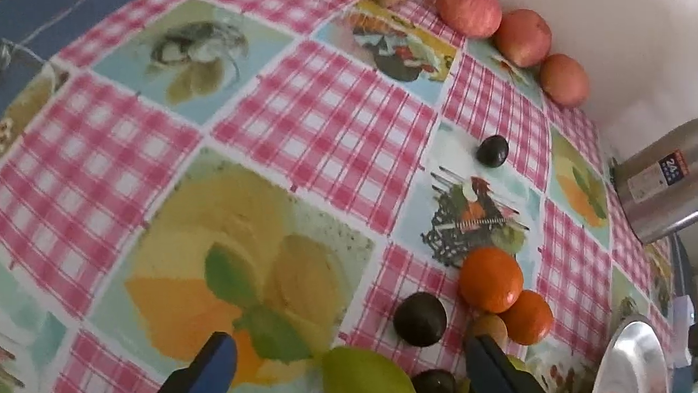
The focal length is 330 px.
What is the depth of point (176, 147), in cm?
16.4
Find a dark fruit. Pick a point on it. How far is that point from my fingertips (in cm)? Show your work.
Where the fingertips would meet: at (349, 330), depth ≈ 13.1 cm
Dark fruit: at (420, 321), depth ≈ 15.9 cm
Ahead = object depth - fingertip depth = 15.9 - 13.1 = 2.8 cm
Right of the fingertips ≈ 3.5 cm
Down from the fingertips ≈ 0.3 cm
Straight-line distance = √(ahead² + right² + down²) = √(2.8² + 3.5² + 0.3²) = 4.5 cm
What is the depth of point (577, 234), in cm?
26.5
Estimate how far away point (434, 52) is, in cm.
27.3
